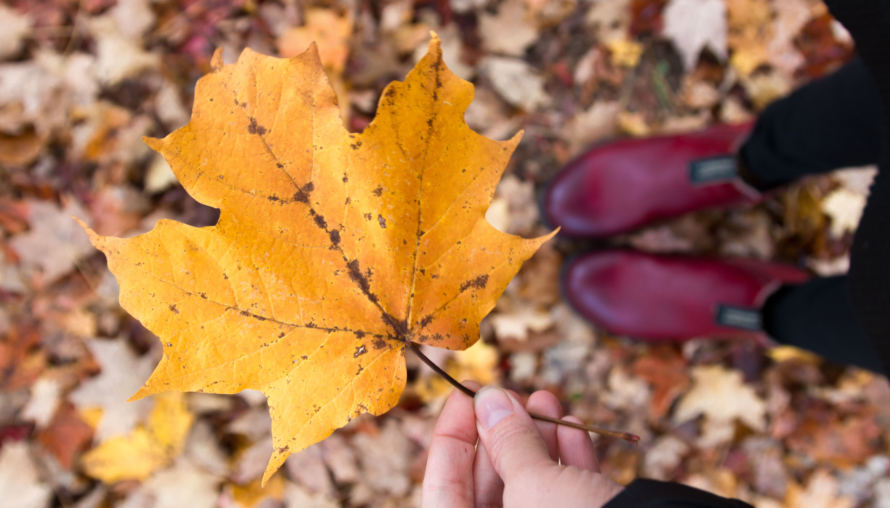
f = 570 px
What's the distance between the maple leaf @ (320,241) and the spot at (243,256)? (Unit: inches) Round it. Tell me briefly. 1 inch or so.
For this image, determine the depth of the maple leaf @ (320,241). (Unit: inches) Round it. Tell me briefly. It's about 8 inches away.
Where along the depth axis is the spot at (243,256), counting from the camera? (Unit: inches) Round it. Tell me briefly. Around 8 inches.
